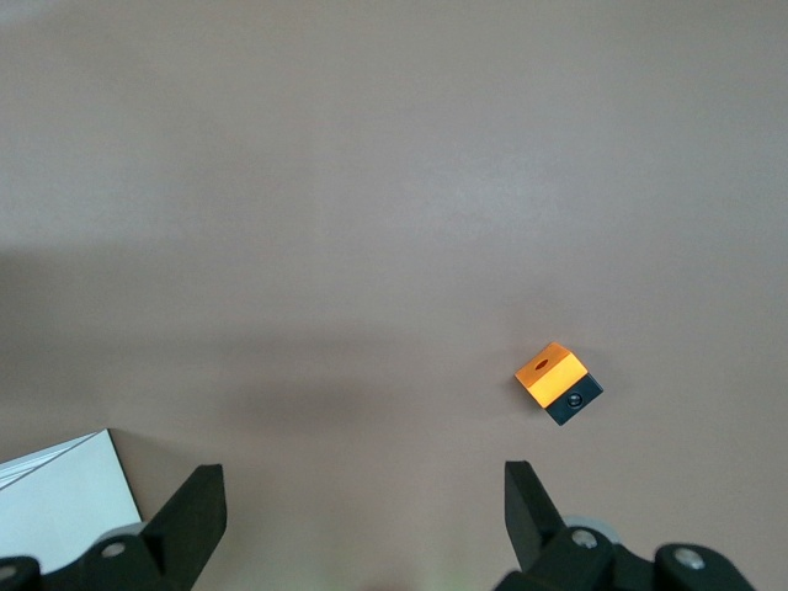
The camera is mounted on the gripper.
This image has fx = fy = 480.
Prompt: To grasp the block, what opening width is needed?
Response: around 8.8 cm

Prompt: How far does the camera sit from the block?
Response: around 58.5 cm

